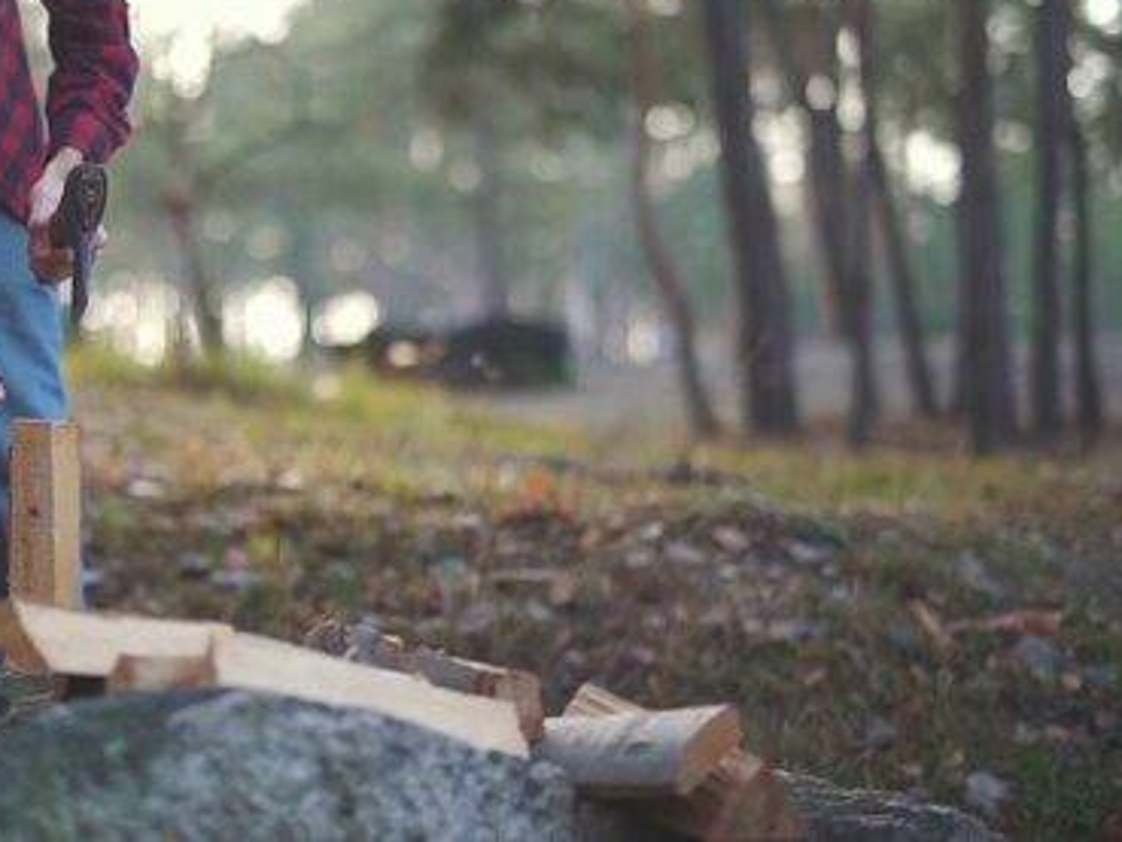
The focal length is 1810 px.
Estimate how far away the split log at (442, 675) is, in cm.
292.0
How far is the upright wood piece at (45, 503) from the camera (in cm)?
284.0
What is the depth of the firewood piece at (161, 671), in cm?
244.5
